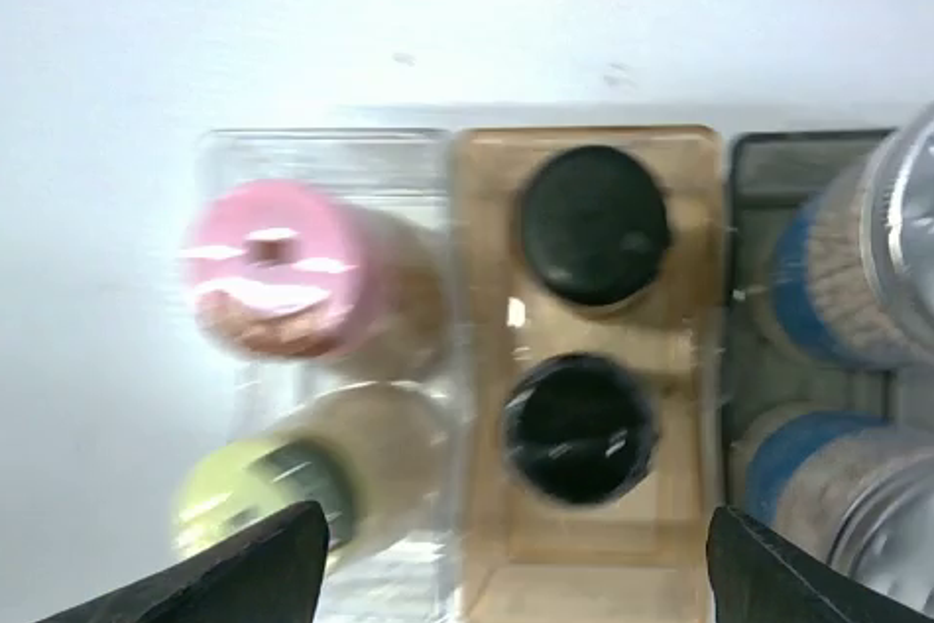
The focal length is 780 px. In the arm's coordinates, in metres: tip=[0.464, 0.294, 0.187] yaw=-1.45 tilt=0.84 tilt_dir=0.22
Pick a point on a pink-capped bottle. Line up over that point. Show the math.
Pink-capped bottle: pixel (299, 274)
Going straight down, the gripper lands at: (544, 490)
Offset right in the picture ~ -0.063 m
Offset up in the picture ~ 0.055 m
Picture right, in the arm's axes = (cos(yaw), sin(yaw)) = (cos(-1.45), sin(-1.45)) = (0.121, -0.993)
Picture up, in the arm's axes = (-sin(yaw), cos(yaw)) = (0.993, 0.121)
Move = offset right * picture right + offset up * picture up = -0.063 * (0.121, -0.993) + 0.055 * (0.993, 0.121) = (0.047, 0.069) m
Goal = tip + move = (0.464, 0.294) + (0.047, 0.069) = (0.511, 0.363) m
Distance to move = sqrt(0.047**2 + 0.069**2) = 0.083 m
Lined up before the move (within 0.02 m)? 0.083 >= 0.02, so no
